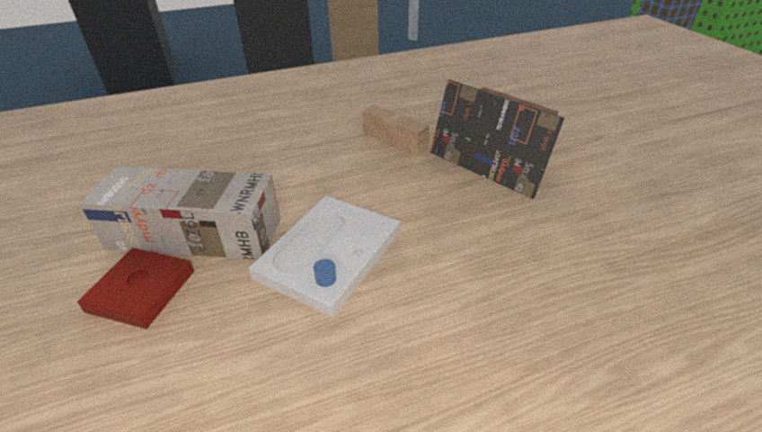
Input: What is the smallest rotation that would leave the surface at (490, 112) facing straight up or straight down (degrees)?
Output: 74°
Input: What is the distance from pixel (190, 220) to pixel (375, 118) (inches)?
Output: 12 inches
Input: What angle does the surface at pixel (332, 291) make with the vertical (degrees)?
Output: 89°
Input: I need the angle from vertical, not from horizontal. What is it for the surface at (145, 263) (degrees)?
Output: 90°
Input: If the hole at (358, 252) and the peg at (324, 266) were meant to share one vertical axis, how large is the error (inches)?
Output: 2 inches
